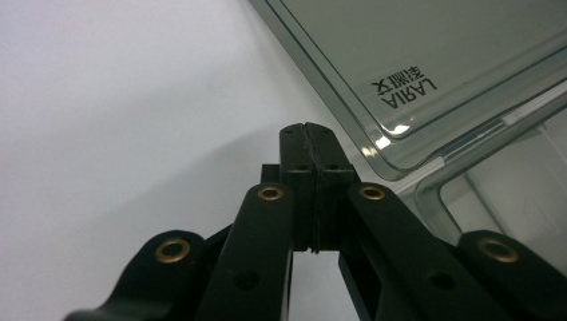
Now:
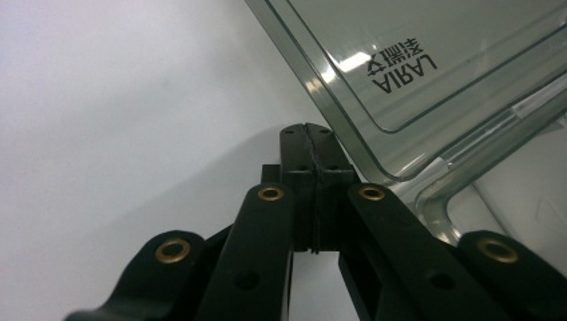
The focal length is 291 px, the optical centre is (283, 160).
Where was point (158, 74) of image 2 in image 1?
[204, 80]
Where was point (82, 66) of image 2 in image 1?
[143, 72]
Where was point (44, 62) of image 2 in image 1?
[114, 68]
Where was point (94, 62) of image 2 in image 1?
[152, 69]
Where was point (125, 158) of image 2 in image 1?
[176, 149]
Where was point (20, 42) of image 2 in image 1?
[96, 52]
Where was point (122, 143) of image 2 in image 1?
[174, 136]
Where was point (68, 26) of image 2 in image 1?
[133, 39]
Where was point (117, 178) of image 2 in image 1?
[169, 165]
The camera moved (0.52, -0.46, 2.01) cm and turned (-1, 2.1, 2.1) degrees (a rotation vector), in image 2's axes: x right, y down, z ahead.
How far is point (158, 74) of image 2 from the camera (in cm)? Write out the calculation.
Match in image 1: (204, 80)
Lens distortion: small
Without the rotation = (204, 80) rotated by (1, -2.1, -2.1) degrees = (189, 77)
Disparity in x = 189 − 158 = 31 px
Pixels from centre = 189 − 283 = -94 px
Depth = (focal length × move right − pixels from centre × move ahead) ÷ disparity = (291 × 0.52 − (-94) × 2.01) ÷ 31 = (151.32 − (-188.94)) ÷ 31 = 340.26 ÷ 31 = 11.0 cm
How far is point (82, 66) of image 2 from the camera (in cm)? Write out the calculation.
Match in image 1: (143, 72)
Lens distortion: small
Without the rotation = (143, 72) rotated by (1, -2.1, -2.1) degrees = (125, 70)
Disparity in x = 125 − 82 = 43 px
Pixels from centre = 125 − 283 = -158 px
Depth = (focal length × move right − pixels from centre × move ahead) ÷ disparity = (291 × 0.52 − (-158) × 2.01) ÷ 43 = (151.32 − (-317.58)) ÷ 43 = 468.9 ÷ 43 = 10.9 cm
